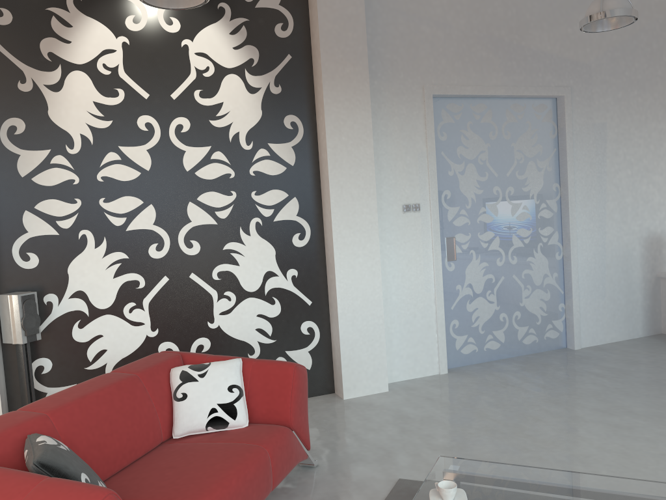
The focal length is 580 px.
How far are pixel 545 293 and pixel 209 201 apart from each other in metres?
3.37

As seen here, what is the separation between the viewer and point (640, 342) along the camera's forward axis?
19.0ft

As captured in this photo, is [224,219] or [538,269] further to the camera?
[538,269]

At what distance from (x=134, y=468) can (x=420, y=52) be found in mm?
3936

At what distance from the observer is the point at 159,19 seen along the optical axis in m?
4.24

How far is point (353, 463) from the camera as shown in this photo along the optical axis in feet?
11.3

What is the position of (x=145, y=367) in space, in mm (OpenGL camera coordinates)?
(-1027, -642, -3157)

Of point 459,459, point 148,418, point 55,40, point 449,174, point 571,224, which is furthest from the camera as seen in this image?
point 571,224

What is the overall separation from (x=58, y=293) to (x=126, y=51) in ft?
5.91

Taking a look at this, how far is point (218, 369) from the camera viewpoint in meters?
3.19

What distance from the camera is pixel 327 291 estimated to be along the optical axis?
15.7 feet

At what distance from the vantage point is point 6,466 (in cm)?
222

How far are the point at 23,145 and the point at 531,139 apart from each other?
4.34 meters

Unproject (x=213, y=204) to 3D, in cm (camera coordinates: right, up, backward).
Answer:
(-92, 35, -442)

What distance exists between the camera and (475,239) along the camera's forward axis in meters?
5.36

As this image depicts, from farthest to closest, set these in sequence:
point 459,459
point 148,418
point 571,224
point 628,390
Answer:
point 571,224 > point 628,390 > point 148,418 > point 459,459

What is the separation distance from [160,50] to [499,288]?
11.8 feet

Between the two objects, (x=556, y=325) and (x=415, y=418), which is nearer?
(x=415, y=418)

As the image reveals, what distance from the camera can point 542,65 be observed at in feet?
17.8

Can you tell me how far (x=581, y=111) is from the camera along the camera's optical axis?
5.62 metres

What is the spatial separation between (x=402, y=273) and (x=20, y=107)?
317cm

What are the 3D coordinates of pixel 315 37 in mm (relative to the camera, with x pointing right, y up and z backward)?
(-141, 1676, -4551)

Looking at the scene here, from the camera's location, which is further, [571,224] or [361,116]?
[571,224]
